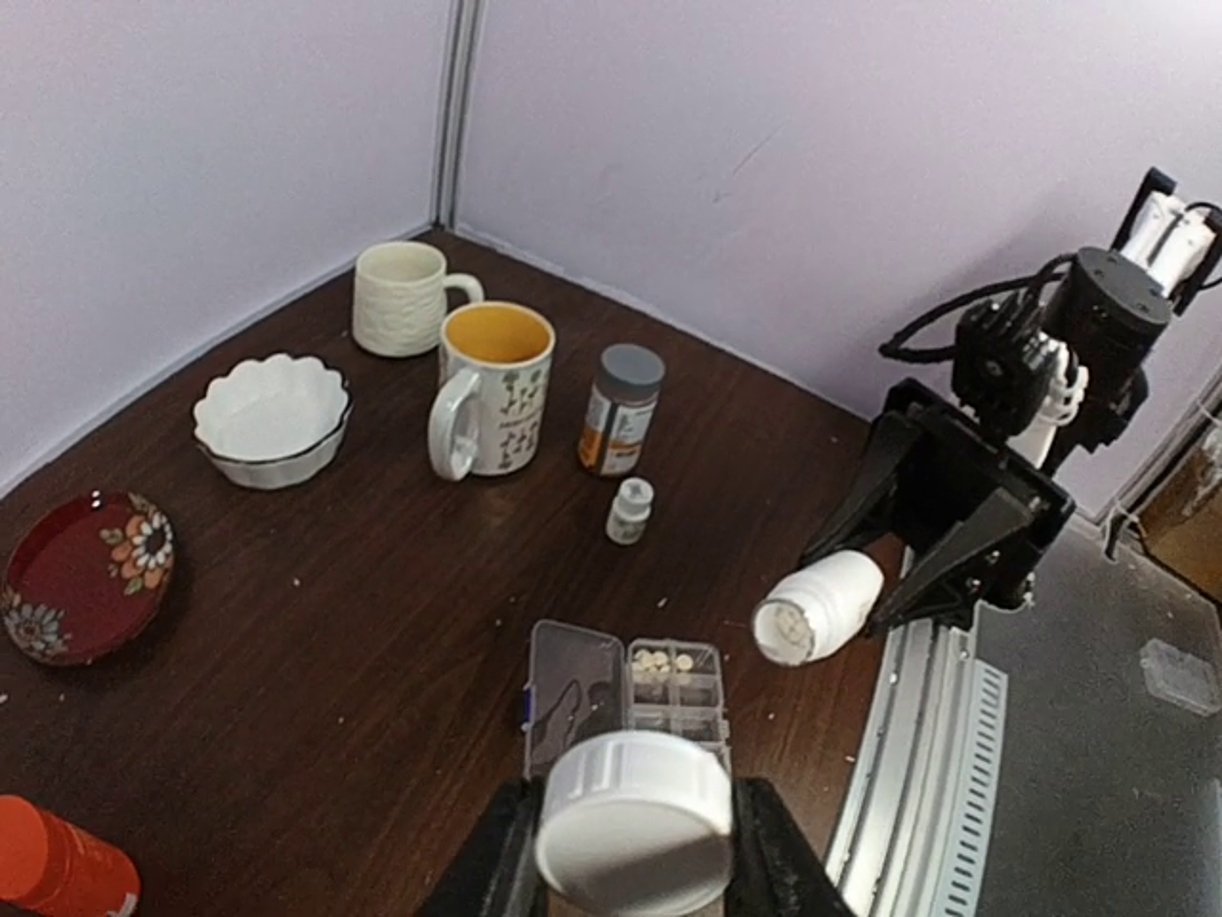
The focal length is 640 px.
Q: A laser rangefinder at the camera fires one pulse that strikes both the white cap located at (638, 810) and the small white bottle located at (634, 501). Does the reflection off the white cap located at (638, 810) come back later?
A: no
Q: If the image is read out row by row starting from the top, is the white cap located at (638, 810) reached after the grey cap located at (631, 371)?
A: yes
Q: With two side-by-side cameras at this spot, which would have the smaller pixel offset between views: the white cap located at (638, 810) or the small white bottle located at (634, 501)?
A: the small white bottle
